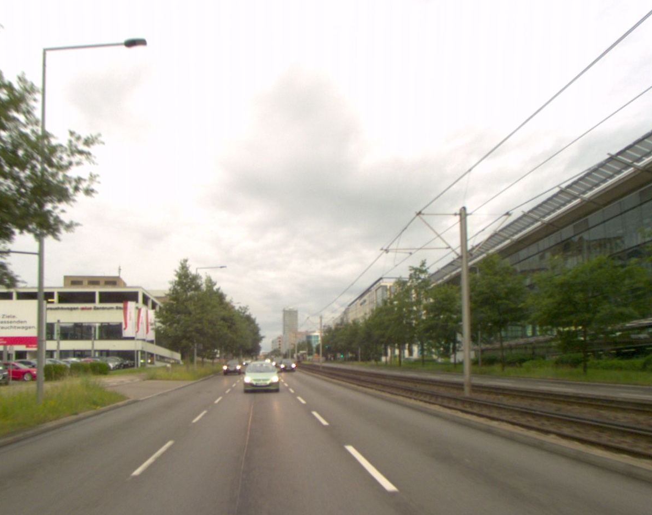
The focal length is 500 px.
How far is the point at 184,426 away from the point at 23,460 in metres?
4.73

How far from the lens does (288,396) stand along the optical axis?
2093cm

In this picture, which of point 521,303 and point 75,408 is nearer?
point 75,408

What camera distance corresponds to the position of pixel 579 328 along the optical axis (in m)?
36.7

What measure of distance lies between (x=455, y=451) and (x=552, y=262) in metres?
32.5

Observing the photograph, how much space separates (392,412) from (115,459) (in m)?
8.71

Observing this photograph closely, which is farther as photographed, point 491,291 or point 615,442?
point 491,291

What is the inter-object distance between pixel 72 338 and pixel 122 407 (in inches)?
2319

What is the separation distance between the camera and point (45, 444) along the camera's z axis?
30.6 feet

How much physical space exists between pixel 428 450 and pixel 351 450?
131 centimetres

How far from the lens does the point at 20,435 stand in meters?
9.57

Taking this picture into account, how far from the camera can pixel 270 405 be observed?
55.8 feet

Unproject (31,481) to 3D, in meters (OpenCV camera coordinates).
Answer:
(-4.29, 3.17, 6.31)

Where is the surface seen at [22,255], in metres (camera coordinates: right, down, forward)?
(-9.22, -0.12, 14.41)

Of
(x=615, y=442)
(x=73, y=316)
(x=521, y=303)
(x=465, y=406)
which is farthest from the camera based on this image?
(x=73, y=316)

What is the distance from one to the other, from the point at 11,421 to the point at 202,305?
34973mm

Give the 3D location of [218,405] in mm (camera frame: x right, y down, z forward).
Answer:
(-3977, 5318, 17174)

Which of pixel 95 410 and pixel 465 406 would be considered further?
pixel 465 406

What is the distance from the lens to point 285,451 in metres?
8.45

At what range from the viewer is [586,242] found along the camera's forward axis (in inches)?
2529

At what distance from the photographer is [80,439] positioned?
9787mm

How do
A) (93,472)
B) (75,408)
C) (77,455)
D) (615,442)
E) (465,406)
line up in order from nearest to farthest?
(93,472) < (77,455) < (615,442) < (75,408) < (465,406)

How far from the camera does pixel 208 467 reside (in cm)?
715
